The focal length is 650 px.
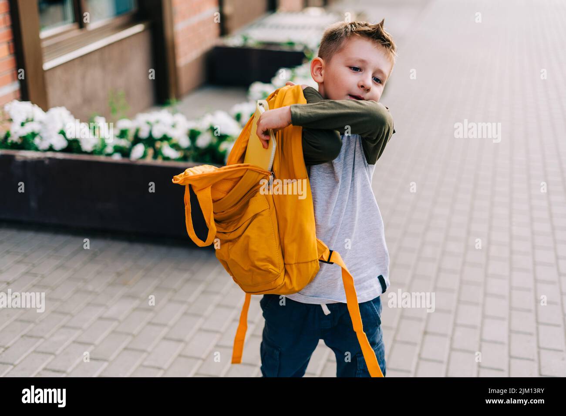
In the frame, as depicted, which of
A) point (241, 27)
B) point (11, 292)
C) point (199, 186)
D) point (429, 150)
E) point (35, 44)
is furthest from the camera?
point (241, 27)

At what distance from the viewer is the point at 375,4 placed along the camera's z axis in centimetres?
2181

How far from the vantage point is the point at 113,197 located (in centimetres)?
519

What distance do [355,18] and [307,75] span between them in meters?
5.78

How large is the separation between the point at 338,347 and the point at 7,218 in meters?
3.82

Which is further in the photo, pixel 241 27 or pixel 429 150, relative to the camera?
pixel 241 27

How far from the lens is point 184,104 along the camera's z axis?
9.77 metres

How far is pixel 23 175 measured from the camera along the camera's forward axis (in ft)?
17.2

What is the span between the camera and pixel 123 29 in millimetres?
8742

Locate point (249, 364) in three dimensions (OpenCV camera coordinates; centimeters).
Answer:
(-20, 90, 376)

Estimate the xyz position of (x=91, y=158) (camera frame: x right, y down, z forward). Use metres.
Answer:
(-1.52, -0.39, 5.16)

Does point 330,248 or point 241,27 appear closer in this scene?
point 330,248

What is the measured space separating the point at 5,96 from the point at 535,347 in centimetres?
520

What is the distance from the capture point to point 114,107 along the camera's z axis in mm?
6082

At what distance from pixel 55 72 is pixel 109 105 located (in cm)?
115

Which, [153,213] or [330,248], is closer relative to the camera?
[330,248]

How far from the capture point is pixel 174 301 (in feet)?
14.5

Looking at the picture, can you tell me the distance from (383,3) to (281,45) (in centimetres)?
1228

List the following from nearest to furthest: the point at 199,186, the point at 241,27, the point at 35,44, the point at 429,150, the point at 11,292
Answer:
the point at 199,186
the point at 11,292
the point at 35,44
the point at 429,150
the point at 241,27

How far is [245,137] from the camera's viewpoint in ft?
7.76

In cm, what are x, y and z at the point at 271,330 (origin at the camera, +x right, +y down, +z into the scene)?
(-5, 49, 259)

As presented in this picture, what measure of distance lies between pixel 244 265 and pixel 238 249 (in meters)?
0.06

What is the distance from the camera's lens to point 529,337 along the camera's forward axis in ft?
13.5
